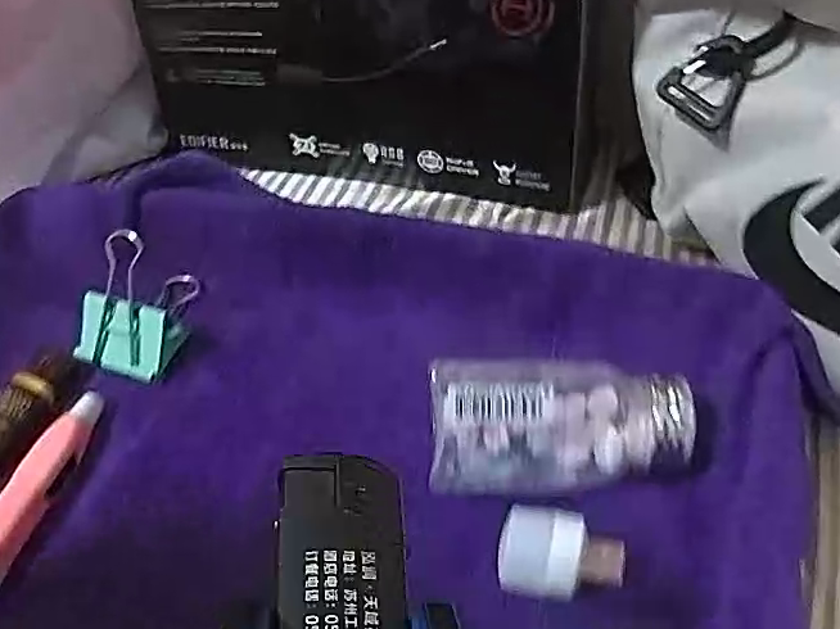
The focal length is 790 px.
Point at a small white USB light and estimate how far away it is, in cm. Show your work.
Position in the image: (550, 553)
Edges: (556, 600), (567, 512)
Size in pixels = sqrt((567 - 556)**2 + (600 - 512)**2) = 89 px
Physical size ~ 2.4 cm
Distance = focal length * physical size / size in pixels = 790 * 2.4 / 89 = 21.3 cm
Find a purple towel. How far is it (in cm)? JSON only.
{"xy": [454, 297], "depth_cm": 28.4}
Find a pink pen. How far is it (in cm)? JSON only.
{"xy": [30, 508], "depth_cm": 25.0}
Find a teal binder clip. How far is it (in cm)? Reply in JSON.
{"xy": [132, 329], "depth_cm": 28.6}
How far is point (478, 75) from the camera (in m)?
0.300
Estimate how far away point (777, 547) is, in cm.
18.5
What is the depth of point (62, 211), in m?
0.327
